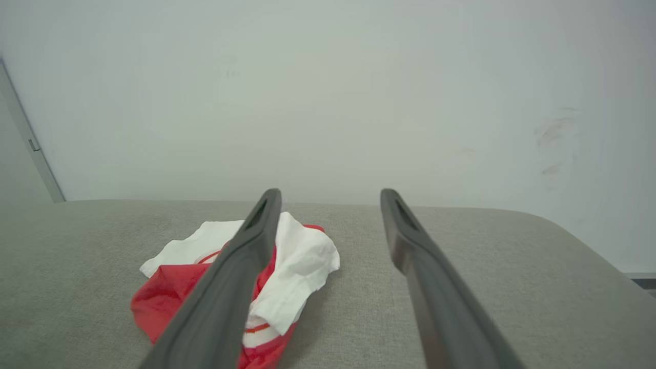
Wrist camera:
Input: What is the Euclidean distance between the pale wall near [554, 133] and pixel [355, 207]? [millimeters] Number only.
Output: 484
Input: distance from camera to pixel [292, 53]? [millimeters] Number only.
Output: 542
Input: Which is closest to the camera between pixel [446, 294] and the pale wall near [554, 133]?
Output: pixel [446, 294]
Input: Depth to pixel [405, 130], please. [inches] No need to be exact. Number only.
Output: 23
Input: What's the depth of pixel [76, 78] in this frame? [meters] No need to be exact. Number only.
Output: 0.62
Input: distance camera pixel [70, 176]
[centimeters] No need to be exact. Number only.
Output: 74
